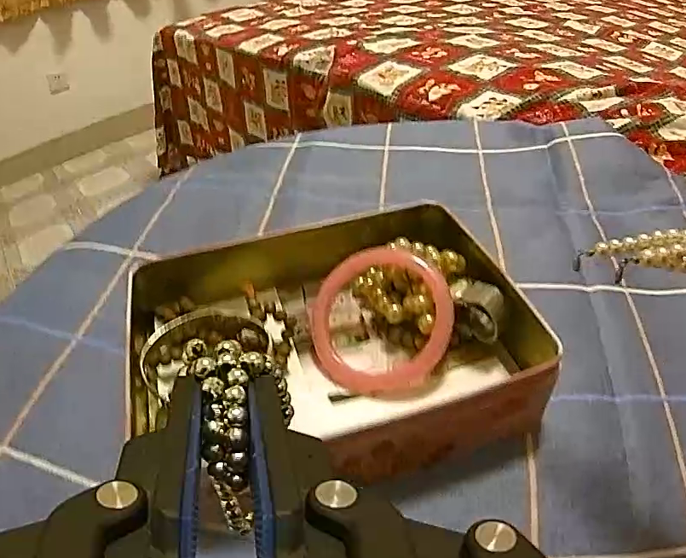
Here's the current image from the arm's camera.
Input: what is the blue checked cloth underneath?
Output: the blue checked cloth is under the open tin of jewelry.
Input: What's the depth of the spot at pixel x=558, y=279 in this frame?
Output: 13.4 inches
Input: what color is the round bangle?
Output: pink
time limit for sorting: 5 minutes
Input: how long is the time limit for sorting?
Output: 5 minutes
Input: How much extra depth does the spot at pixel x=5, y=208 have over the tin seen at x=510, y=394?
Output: 59.0 inches
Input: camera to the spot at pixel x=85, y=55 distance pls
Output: 74.1 inches
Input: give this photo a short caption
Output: robot gripper holding beads over a tin
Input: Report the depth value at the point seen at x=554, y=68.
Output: 25.9 inches
